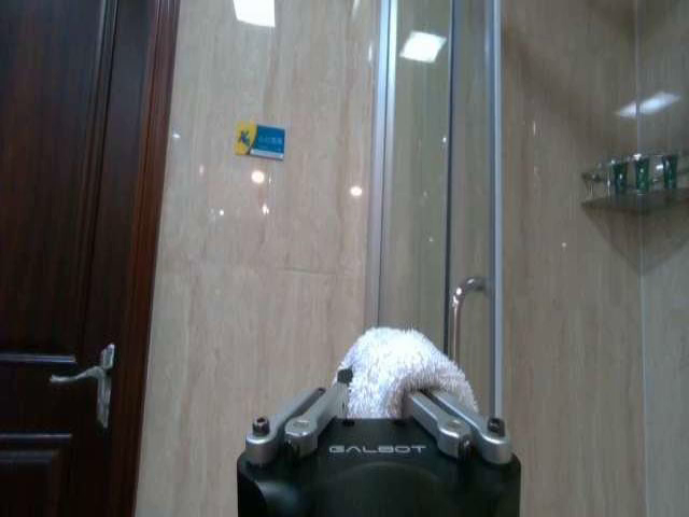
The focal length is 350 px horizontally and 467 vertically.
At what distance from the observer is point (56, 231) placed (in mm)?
856

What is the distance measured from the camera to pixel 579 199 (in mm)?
1029

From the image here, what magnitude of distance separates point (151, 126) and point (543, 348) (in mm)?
1092

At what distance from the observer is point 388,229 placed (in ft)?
2.827

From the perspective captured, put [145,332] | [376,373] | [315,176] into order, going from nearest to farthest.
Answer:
[376,373], [145,332], [315,176]

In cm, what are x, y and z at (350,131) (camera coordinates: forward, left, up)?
(90.6, -0.7, 25.7)

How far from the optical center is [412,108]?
0.926 meters

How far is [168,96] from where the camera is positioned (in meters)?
0.819

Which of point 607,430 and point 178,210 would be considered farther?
point 607,430

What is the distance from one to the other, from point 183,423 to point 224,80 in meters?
0.619

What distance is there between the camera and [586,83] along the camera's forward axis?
1.061 metres

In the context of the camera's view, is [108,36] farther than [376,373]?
Yes

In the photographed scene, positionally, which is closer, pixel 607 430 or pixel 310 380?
pixel 310 380

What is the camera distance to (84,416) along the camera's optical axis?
0.833m

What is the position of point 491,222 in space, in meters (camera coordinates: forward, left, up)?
(0.461, -0.190, 0.042)

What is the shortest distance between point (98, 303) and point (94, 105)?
0.380 metres

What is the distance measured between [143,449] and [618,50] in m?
1.565

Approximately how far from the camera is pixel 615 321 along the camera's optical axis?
1.011 metres

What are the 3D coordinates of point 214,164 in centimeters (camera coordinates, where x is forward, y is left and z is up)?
(84.3, 32.0, 18.1)

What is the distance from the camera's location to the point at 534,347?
0.962 m

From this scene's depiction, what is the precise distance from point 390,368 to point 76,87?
1.083 meters

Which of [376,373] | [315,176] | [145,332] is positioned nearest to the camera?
[376,373]

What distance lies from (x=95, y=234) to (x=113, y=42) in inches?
15.06
